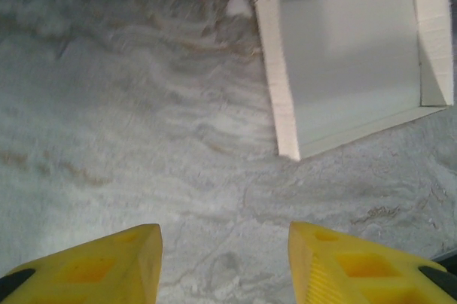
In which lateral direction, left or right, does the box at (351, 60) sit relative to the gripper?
Right.

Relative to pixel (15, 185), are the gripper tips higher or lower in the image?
Lower.

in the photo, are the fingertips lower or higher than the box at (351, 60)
Lower.

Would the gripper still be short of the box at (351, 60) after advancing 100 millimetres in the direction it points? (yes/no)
Yes.

